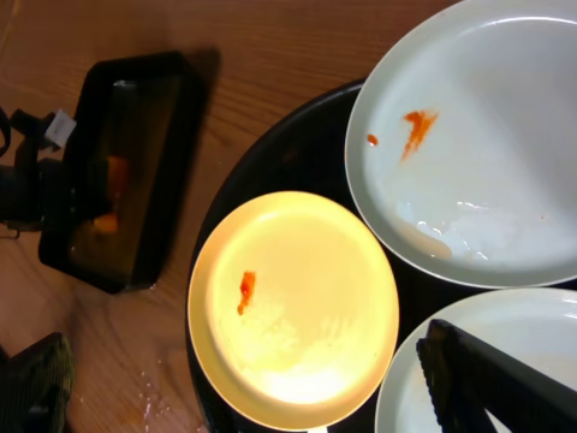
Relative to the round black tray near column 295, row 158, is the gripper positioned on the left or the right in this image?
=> Left.
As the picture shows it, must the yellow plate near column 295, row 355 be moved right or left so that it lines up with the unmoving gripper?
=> Left.
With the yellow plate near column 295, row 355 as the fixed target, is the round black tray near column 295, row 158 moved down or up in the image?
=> Down.
